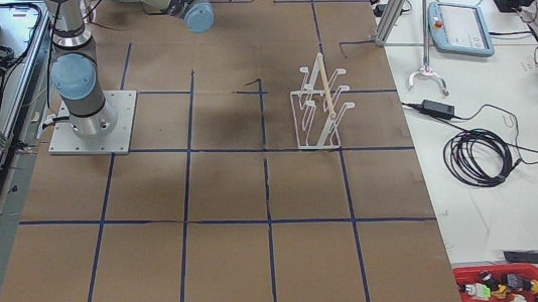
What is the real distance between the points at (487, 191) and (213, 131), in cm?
89.1
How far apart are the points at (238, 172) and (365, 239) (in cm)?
40.8
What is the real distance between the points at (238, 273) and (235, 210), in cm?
17.9
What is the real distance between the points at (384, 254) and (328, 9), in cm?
101.3
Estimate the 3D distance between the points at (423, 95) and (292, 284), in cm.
90.2
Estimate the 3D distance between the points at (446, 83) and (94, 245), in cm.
136.3
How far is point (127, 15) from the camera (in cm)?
149.3
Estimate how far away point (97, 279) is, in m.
0.982
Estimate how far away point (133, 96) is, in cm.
127.6
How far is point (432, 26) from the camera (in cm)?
150.4
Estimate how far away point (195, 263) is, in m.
1.001
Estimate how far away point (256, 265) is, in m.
1.001
